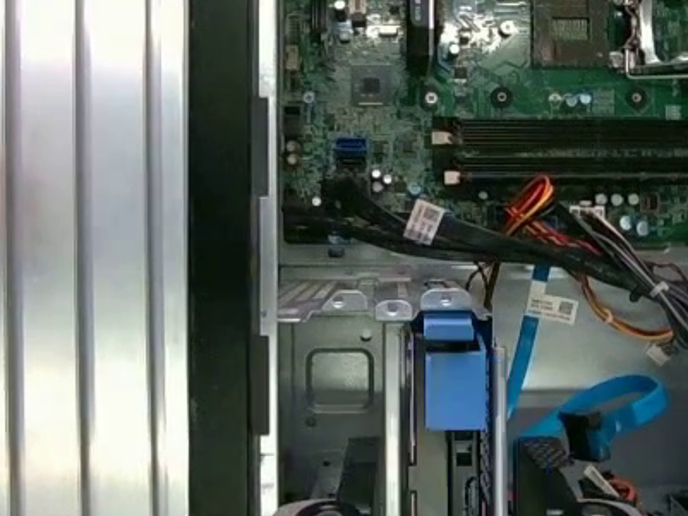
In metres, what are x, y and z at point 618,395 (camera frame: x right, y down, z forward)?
(0.108, 0.054, 0.264)

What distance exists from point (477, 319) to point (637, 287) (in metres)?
0.115

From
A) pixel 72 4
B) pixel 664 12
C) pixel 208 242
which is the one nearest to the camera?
pixel 208 242

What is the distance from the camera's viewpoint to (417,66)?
1.039 ft

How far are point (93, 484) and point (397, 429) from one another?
9.67 inches

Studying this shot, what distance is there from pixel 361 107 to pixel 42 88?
184mm

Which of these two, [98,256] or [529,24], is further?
[98,256]

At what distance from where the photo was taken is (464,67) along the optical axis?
36.3 centimetres

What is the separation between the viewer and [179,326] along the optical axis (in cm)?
40.1

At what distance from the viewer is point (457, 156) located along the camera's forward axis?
0.353 m

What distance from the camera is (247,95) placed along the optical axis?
0.214m

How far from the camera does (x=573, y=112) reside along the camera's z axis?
359 millimetres

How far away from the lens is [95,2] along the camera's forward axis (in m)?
0.392

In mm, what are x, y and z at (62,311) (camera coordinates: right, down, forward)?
(-159, 29, 404)

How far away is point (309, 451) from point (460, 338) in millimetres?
192

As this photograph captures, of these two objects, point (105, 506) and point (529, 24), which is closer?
point (529, 24)

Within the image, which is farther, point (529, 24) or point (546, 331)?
point (546, 331)

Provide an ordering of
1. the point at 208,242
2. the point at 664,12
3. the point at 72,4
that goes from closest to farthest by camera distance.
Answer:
the point at 208,242
the point at 664,12
the point at 72,4

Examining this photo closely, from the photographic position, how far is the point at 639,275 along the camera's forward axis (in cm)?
30.2

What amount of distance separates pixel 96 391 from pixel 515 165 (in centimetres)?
26.7

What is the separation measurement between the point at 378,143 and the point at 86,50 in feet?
0.580

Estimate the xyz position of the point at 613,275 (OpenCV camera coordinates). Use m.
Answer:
(0.126, 0.008, 0.310)

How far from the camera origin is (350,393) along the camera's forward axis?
390 mm
